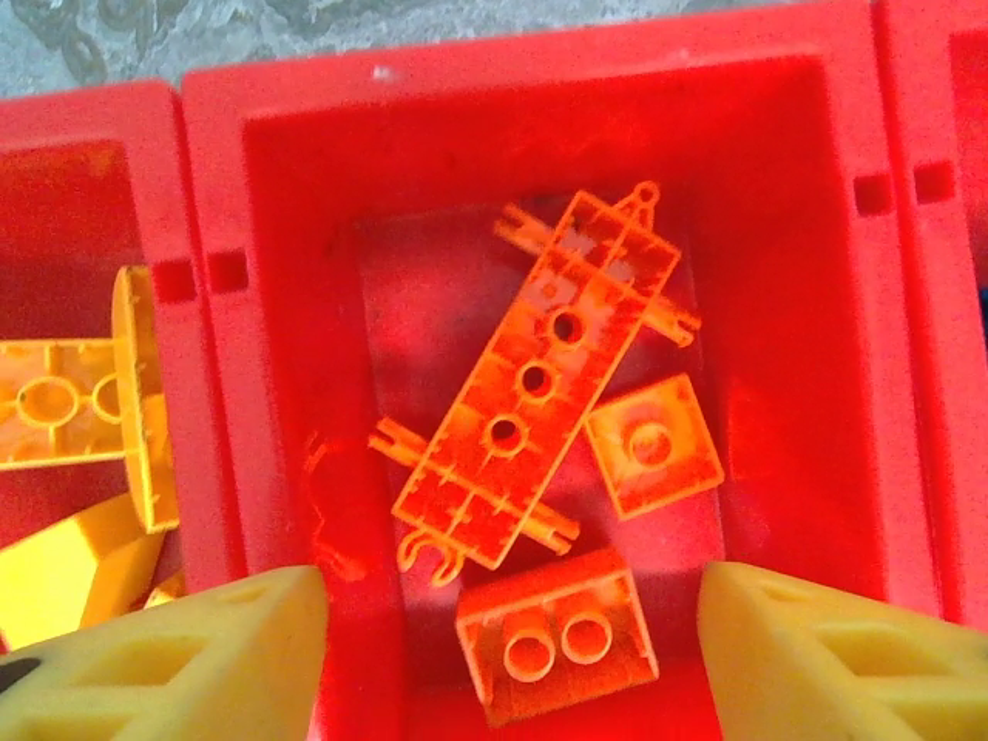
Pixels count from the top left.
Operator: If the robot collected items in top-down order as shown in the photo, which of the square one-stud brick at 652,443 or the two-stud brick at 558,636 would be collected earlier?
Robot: the square one-stud brick
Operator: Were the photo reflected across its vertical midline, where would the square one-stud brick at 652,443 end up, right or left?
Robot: left
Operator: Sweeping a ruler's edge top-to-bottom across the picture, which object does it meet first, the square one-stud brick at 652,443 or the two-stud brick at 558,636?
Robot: the square one-stud brick
